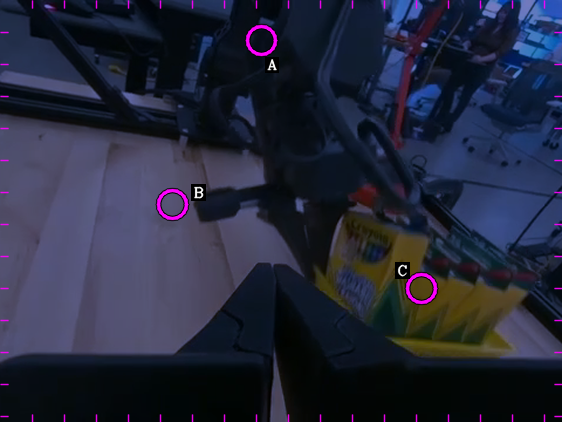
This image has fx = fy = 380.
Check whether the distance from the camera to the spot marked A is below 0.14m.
no
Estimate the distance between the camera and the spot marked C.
The camera sees the spot marked C at a depth of 0.276m.
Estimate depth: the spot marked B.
The range from the camera to the spot marked B is 0.457m.
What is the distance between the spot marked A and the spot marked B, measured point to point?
The straight-line distance between the spot marked A and the spot marked B is 0.240m.
